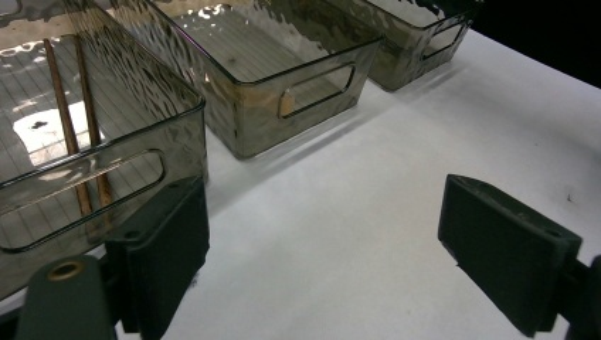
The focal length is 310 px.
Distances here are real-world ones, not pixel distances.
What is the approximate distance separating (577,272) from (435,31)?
1.045 feet

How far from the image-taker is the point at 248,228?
0.217 metres

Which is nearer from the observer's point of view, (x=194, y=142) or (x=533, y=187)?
(x=194, y=142)

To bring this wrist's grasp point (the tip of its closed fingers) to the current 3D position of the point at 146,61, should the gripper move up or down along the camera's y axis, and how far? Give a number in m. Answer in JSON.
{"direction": "up", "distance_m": 0.084}

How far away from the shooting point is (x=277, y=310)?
185mm

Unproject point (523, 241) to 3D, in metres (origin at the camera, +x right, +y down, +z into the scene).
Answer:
(0.050, 0.016, 0.068)

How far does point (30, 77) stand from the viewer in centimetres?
27.8

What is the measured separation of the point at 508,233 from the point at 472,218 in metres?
0.011

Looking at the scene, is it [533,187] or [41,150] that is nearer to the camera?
[41,150]

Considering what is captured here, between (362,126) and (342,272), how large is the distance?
0.505 ft

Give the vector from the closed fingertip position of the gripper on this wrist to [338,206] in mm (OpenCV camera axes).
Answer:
(20, 20, 127)

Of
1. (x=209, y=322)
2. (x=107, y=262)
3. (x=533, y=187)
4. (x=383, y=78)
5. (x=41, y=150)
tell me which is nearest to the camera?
(x=107, y=262)

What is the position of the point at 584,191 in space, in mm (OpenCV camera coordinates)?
(271, 21, 292)

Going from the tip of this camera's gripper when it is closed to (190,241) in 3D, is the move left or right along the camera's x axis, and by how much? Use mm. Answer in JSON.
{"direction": "left", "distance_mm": 39}

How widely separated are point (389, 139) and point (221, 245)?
18.6cm

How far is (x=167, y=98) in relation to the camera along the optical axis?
220mm

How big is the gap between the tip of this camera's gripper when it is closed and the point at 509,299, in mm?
62

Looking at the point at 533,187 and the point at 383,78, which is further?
the point at 383,78

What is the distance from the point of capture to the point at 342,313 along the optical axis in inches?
7.45

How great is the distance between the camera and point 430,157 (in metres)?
0.291

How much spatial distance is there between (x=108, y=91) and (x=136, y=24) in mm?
74

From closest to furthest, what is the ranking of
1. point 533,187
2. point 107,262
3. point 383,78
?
point 107,262 < point 533,187 < point 383,78

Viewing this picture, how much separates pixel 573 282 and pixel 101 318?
8.8cm

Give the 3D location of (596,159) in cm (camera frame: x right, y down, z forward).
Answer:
(31.7, -1.2, 32.8)

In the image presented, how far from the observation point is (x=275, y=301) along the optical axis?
188 millimetres

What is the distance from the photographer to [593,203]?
284 millimetres

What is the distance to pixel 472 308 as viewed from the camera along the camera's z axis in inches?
8.00
